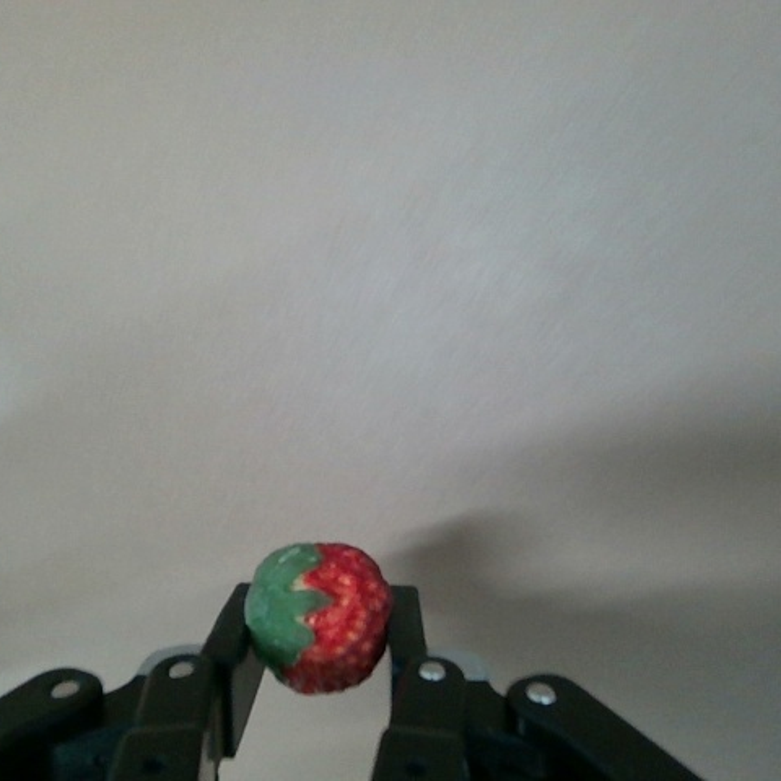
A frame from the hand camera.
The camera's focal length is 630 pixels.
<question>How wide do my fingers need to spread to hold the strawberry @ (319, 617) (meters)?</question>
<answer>0.031 meters</answer>
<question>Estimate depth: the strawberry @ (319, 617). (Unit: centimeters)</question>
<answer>13.2 centimeters</answer>
